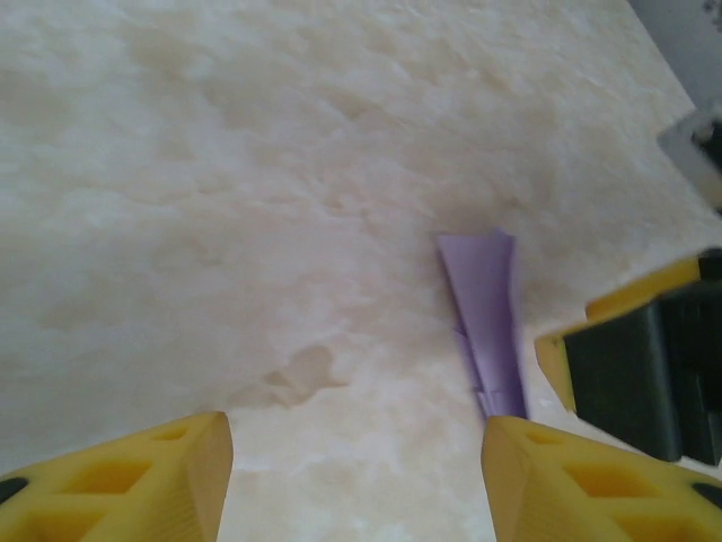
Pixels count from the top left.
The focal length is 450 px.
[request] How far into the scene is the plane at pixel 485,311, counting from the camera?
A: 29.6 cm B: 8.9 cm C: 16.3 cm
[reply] A
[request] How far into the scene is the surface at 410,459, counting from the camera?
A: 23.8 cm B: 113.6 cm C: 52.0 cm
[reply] A
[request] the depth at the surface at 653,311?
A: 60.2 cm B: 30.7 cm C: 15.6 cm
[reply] C
